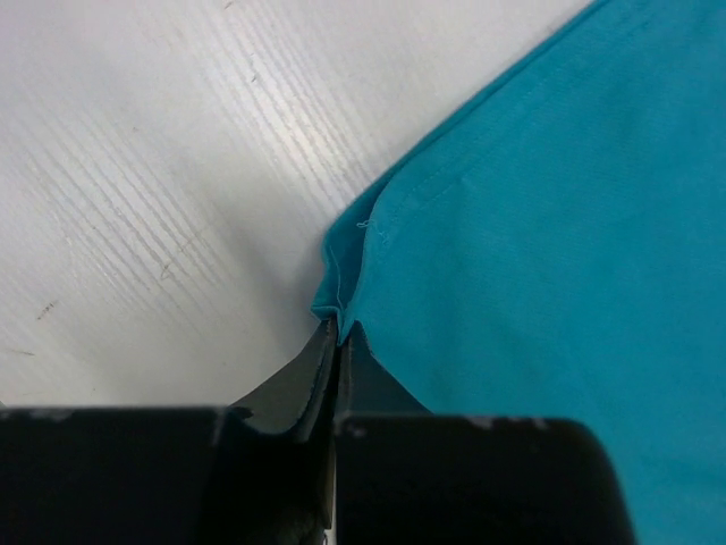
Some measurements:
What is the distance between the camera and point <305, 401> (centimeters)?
8.1
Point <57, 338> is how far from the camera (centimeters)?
15.8
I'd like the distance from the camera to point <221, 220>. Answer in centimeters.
16.2
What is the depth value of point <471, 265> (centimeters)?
18.3
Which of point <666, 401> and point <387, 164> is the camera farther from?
point <666, 401>
